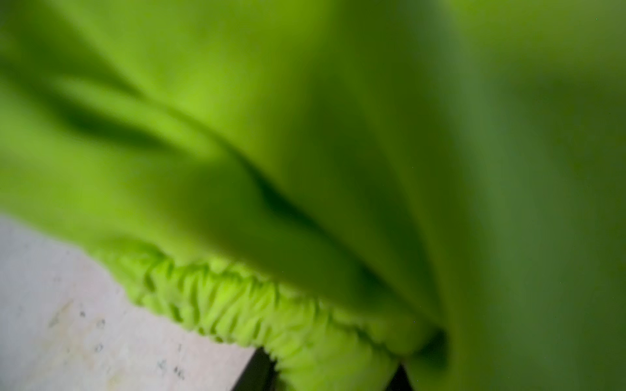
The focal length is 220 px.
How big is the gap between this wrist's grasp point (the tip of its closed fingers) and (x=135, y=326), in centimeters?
10.0

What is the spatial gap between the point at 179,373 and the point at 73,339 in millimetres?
58

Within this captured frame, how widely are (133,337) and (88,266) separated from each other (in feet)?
0.15

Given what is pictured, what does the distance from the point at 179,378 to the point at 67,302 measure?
7.3 cm

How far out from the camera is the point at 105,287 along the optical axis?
122mm

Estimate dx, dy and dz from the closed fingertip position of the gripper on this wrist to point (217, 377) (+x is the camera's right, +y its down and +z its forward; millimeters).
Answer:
(-51, 34, 19)

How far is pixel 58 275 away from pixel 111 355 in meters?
0.05

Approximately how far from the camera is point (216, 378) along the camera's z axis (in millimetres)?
113

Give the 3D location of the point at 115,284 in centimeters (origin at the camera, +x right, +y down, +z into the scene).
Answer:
(-11.3, 4.3, 12.3)

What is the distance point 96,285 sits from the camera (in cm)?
12.2

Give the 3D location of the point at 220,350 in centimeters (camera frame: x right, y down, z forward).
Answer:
(-5.2, 7.4, 11.7)

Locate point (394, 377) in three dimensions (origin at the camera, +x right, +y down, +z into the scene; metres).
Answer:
(0.022, 0.047, 0.063)

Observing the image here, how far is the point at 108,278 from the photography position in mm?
124

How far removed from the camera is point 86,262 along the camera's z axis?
125 mm

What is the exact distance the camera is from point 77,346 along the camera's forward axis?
113mm

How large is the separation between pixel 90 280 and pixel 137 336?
41mm

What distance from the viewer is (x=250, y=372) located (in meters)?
0.07

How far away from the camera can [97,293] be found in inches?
4.78

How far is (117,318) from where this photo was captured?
118mm

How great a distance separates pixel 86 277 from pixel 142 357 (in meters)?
0.05
